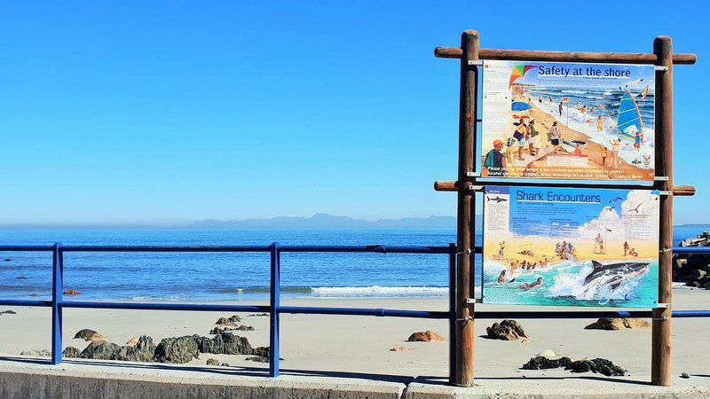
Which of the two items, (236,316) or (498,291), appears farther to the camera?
(236,316)

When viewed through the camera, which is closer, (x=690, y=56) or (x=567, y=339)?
(x=690, y=56)

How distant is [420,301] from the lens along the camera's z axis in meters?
22.0

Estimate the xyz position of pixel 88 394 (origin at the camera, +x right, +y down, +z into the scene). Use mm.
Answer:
(-2111, 1542, 5625)

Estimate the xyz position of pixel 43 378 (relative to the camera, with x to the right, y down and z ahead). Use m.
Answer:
(-2.49, 1.43, 5.70)

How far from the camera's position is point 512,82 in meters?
5.43

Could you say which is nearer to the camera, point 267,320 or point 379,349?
point 379,349

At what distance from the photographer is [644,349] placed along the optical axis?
10.1m

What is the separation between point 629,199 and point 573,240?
537mm

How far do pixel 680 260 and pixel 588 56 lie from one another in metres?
28.1

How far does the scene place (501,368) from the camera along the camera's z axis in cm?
873

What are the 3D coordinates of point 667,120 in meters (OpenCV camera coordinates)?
(2.41, -0.61, 5.46)

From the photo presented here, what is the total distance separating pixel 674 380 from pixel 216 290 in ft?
83.1

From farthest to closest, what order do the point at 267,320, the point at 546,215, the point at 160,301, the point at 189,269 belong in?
1. the point at 189,269
2. the point at 160,301
3. the point at 267,320
4. the point at 546,215

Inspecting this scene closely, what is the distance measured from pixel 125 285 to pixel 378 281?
39.3 feet

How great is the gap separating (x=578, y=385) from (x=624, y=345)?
565cm

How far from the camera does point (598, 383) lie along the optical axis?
17.9ft

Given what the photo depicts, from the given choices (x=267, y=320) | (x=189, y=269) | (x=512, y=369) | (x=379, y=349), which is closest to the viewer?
(x=512, y=369)

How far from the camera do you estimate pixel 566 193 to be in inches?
212

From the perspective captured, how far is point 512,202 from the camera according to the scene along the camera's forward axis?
5.37m

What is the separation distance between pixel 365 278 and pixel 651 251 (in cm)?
3218

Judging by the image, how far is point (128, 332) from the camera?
1354cm

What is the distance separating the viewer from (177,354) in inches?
347
